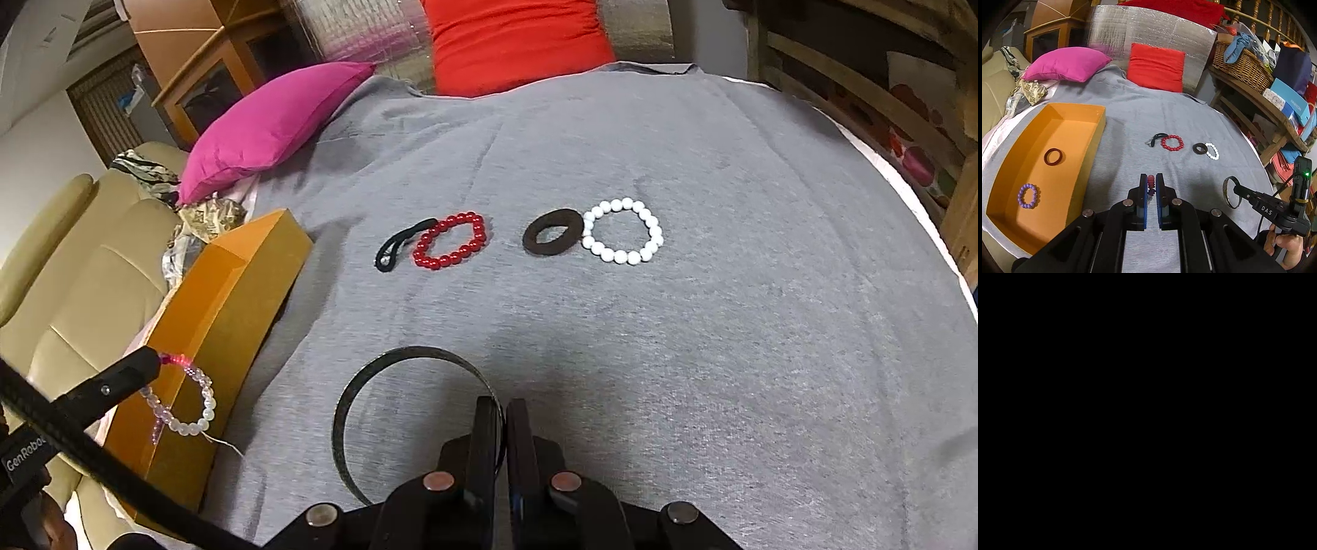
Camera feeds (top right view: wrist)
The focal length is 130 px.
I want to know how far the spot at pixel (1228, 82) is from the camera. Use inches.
26.9
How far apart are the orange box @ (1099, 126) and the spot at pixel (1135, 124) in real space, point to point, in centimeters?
13.0
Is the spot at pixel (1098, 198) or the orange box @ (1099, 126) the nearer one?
spot at pixel (1098, 198)
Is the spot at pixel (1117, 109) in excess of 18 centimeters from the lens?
Yes
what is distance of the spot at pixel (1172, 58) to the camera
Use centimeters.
77.3
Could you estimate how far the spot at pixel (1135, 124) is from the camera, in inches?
15.4
